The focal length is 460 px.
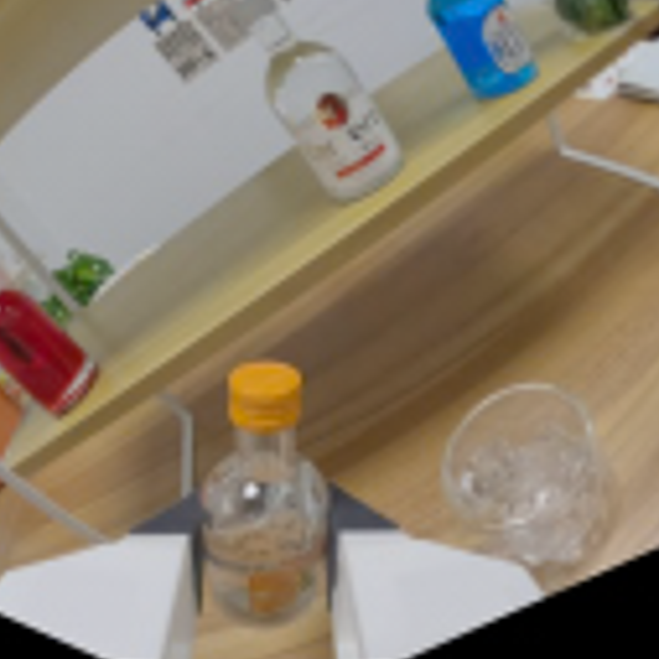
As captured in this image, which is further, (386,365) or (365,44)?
(365,44)

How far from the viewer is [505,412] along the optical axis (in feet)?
0.60

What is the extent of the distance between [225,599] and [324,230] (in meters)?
0.14

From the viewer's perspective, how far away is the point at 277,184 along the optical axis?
0.914ft

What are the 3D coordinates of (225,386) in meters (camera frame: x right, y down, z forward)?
(-0.104, 0.060, 0.455)

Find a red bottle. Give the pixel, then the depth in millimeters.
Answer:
(38,345), 186 millimeters

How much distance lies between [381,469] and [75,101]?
6.495 feet

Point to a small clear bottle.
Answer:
(267, 505)

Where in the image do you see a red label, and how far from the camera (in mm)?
(329, 116), 163 mm

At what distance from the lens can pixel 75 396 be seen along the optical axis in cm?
20.0

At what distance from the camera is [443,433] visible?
0.912ft

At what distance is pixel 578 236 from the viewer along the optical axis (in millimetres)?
320

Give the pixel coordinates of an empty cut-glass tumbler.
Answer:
[521, 474]

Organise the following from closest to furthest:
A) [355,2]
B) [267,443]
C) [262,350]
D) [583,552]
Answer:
[267,443] < [583,552] < [262,350] < [355,2]

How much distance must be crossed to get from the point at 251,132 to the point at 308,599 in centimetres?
196.4

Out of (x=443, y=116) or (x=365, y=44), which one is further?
(x=365, y=44)

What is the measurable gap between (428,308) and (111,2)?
12.78 inches

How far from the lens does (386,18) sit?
1692mm

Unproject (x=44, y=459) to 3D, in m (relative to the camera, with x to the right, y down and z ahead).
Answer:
(-0.141, 0.072, 0.192)

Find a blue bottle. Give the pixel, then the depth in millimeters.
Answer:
(479, 28), 160 millimeters

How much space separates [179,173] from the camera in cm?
182.2

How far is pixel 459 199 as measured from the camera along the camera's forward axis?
464mm
